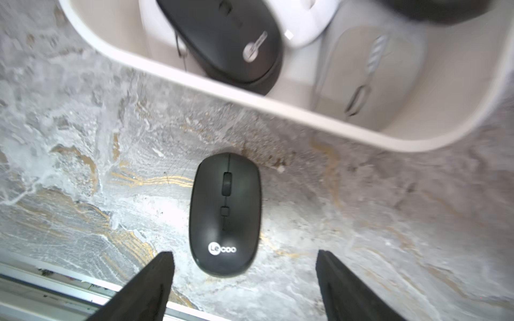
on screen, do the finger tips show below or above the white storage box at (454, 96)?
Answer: Below.
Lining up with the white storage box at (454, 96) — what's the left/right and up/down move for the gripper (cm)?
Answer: Right 12 cm, up 7 cm.
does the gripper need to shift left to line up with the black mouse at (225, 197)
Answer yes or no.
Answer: Yes.
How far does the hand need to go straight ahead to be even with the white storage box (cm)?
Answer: Approximately 5 cm.
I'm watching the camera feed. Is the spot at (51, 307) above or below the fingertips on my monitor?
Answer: Below.
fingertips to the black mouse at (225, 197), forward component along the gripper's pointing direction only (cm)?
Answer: Approximately 5 cm.
